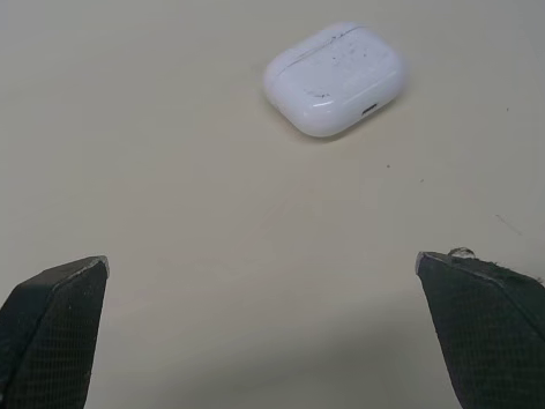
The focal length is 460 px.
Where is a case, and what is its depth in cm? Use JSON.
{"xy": [334, 76], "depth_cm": 16.0}
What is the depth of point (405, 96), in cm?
17.3
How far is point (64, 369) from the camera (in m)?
0.073
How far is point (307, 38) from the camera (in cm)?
17.3
